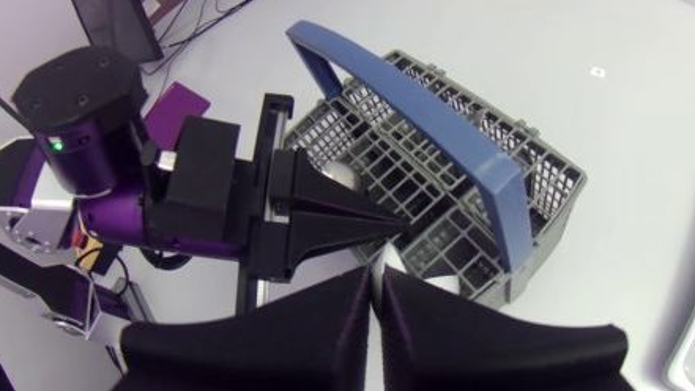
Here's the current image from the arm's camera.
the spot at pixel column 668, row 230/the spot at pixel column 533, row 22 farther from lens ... the spot at pixel column 533, row 22
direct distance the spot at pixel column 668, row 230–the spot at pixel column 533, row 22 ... 34.5cm
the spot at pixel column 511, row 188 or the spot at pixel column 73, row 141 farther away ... the spot at pixel column 73, row 141
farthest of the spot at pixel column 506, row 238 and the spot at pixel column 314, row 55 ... the spot at pixel column 314, row 55
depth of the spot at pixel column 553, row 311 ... 26.5cm
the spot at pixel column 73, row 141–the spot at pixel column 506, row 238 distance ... 22.8cm
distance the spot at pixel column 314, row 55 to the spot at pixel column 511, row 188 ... 20.3cm
